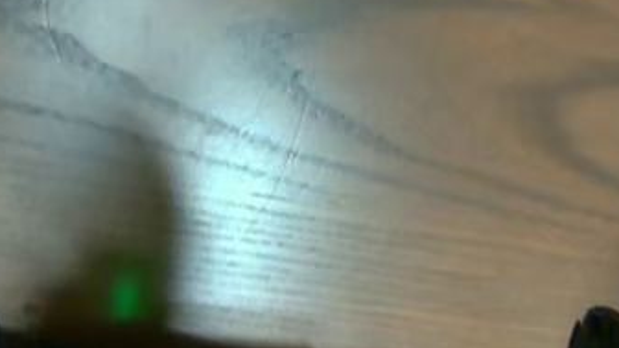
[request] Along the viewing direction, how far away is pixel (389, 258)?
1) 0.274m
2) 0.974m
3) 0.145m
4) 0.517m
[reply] 1
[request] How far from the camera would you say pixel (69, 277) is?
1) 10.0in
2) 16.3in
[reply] 1
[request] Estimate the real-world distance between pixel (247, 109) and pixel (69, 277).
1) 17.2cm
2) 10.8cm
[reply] 2
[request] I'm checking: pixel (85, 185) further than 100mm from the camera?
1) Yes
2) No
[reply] 1
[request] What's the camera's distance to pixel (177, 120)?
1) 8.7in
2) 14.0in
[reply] 1
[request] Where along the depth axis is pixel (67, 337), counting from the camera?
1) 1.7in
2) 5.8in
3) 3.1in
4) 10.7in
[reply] 4
